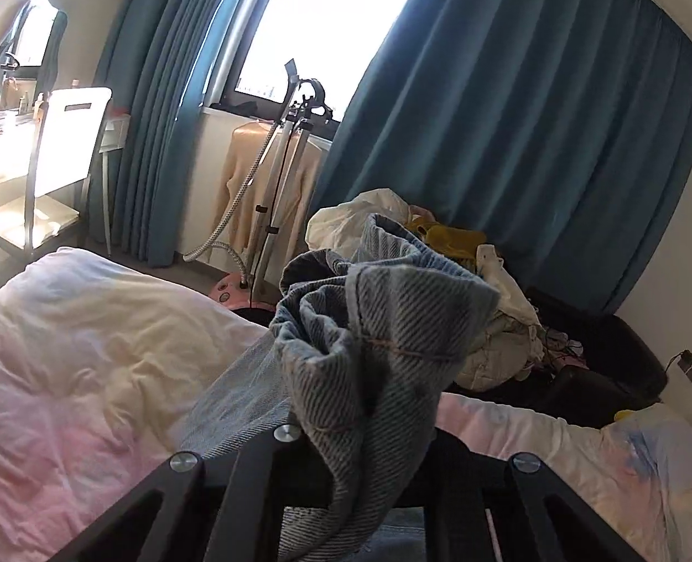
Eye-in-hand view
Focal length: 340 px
Seen from the camera, point (194, 175) lies at a depth of 1.46 meters.
From the lens, point (229, 141) is about 1.36 meters away.
Between point (564, 339) and point (88, 387), the more distant from the lens is point (564, 339).
Point (501, 390) is at a depth of 1.07 meters.
Going straight from point (156, 68) to point (194, 175) covers 0.58 meters.
The straight-line distance between point (564, 339) and point (229, 141) is 1.81 meters.
Looking through the camera, point (228, 196) is about 1.39 meters away.
